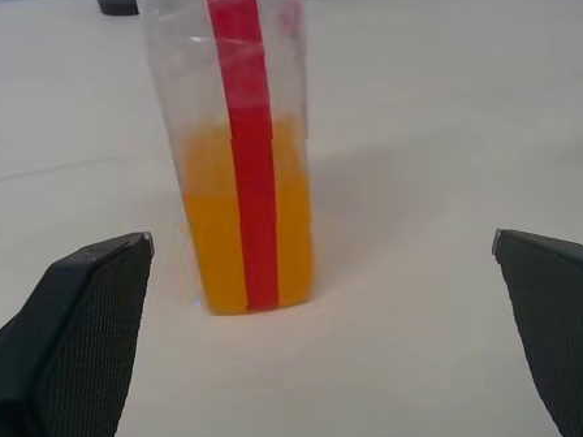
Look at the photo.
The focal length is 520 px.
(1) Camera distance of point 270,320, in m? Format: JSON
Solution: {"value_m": 0.194}
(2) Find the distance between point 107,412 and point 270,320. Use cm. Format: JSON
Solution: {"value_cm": 11.8}
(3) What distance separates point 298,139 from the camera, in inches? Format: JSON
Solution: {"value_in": 6.3}
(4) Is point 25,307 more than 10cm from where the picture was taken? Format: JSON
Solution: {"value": false}
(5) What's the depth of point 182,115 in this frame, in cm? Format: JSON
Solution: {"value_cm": 15.2}
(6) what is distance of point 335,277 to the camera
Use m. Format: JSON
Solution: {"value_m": 0.209}
